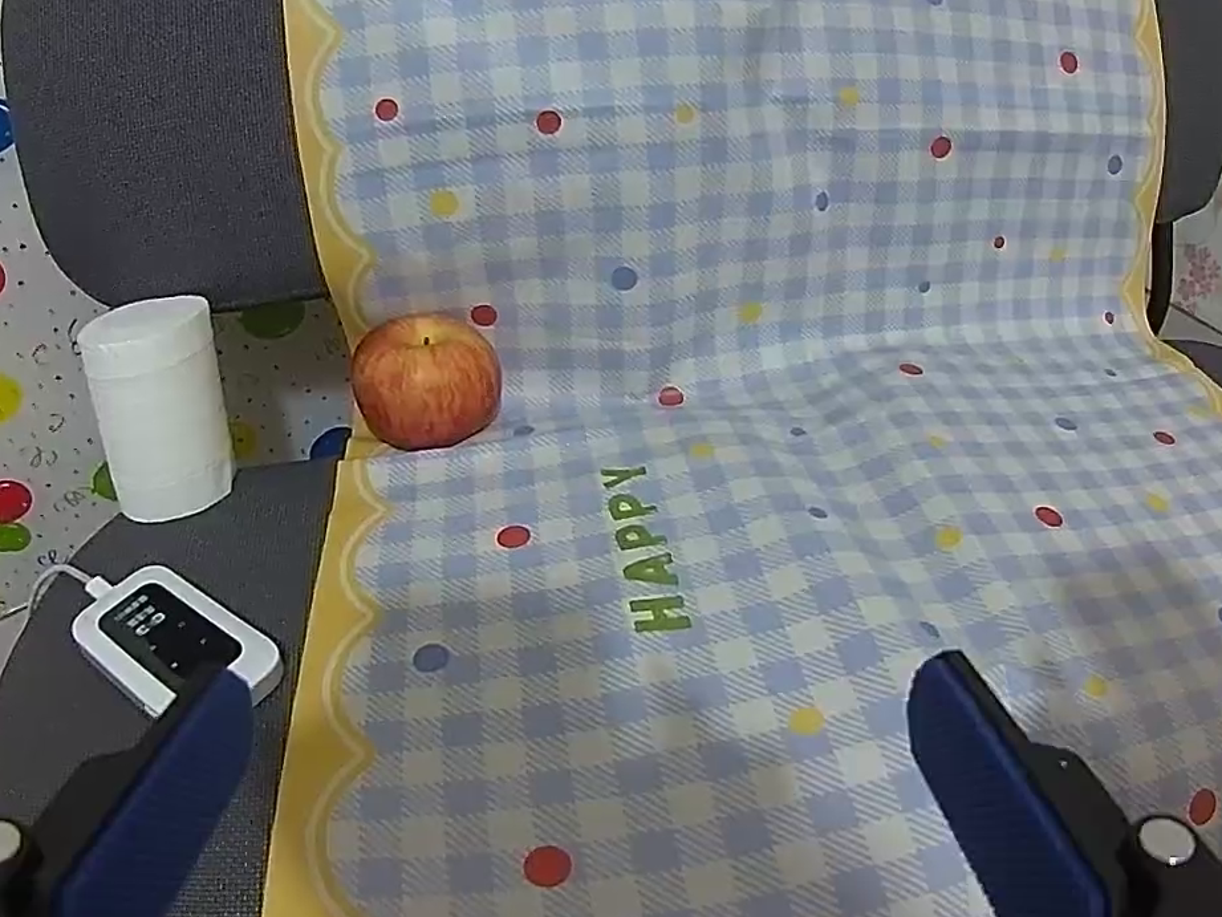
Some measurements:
For the blue gingham cloth @ (731,117) to end up at the red apple, does it shift right or left?
Answer:
left
With the gripper camera view in mind, would the red apple be narrower than 0.056m?
Answer:
no
Image-space vertical direction needed to move the blue gingham cloth @ (731,117) onto the red apple: up or down?
Answer:
down
